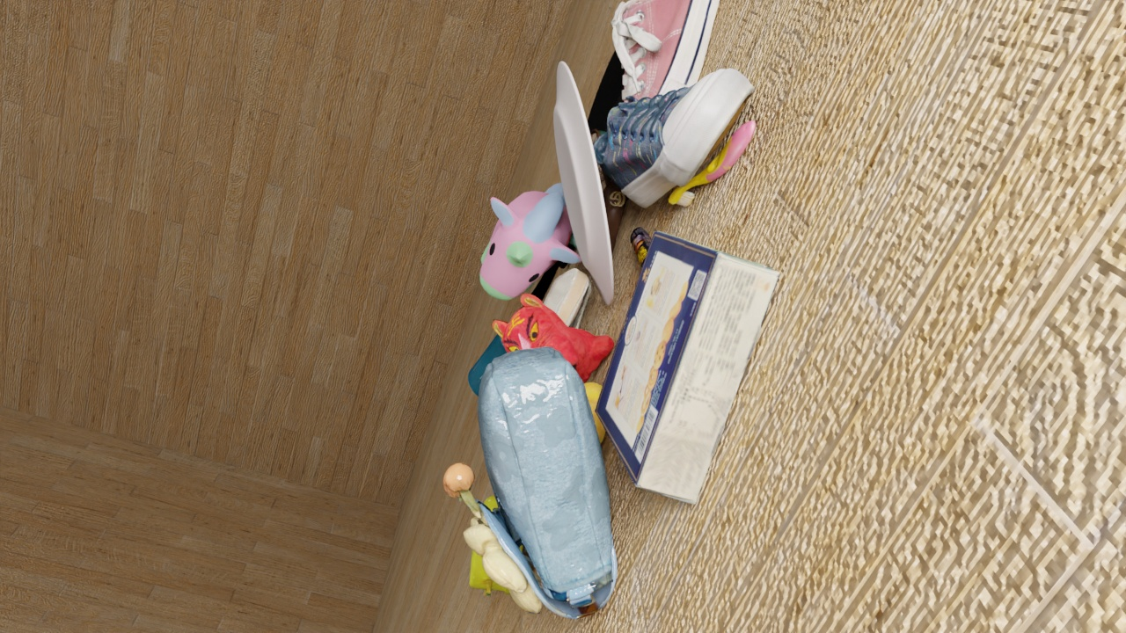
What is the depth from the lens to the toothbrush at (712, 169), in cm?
61.1
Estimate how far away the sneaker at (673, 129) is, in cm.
63.7
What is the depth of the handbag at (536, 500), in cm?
59.3
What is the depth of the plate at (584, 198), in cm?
80.5
